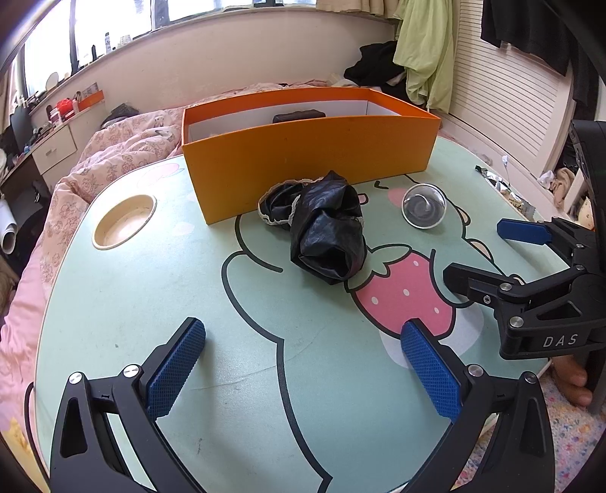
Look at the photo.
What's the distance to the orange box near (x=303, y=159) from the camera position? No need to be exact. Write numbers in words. One hundred sixty-one millimetres
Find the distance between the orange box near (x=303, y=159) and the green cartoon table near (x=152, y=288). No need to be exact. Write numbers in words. One hundred forty millimetres
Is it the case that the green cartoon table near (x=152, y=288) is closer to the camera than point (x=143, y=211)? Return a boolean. True
